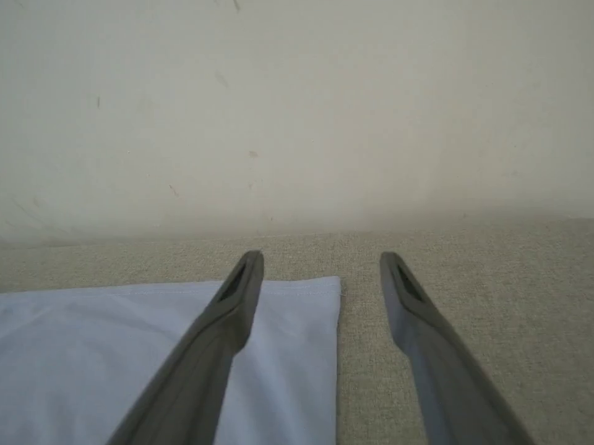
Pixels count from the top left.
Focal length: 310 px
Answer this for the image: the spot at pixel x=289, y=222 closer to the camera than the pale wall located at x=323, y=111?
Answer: No
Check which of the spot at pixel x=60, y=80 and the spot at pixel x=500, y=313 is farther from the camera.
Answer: In this photo, of the spot at pixel x=60, y=80 and the spot at pixel x=500, y=313, the more distant one is the spot at pixel x=60, y=80.
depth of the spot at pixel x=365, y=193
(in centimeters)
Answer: In this image, the depth of the spot at pixel x=365, y=193 is roughly 38.5cm.
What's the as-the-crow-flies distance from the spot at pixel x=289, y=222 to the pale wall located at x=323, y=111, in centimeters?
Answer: In the real scene, the spot at pixel x=289, y=222 and the pale wall located at x=323, y=111 are separated by 17.3cm, point to point.
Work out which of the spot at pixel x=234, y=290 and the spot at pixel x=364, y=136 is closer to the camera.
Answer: Weighing the spot at pixel x=234, y=290 against the spot at pixel x=364, y=136 for camera distance, the nearer is the spot at pixel x=234, y=290.
